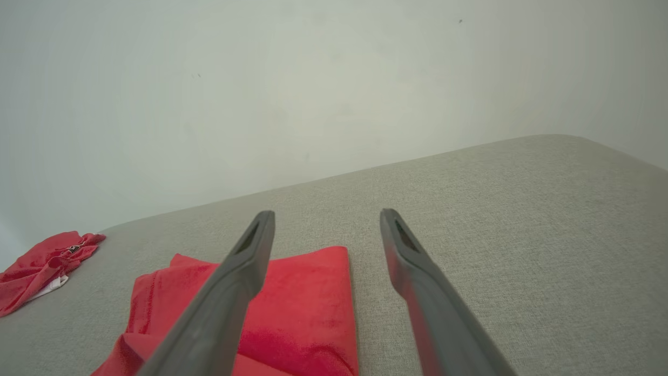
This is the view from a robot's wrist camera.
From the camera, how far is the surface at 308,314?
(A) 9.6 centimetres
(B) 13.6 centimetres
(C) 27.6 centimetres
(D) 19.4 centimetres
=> D
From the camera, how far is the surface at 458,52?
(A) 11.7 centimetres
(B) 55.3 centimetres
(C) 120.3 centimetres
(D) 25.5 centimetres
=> B
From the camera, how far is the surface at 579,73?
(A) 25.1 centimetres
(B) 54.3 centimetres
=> B
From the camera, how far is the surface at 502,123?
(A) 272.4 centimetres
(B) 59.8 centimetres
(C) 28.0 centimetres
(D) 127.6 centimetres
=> B
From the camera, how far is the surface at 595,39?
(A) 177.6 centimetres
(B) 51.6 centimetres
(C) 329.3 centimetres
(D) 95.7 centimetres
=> B
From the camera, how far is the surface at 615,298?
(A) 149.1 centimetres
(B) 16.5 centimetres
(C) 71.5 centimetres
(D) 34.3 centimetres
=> B
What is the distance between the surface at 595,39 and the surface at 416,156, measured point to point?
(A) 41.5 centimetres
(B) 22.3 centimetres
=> A
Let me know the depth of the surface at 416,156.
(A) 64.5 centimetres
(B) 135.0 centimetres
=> A
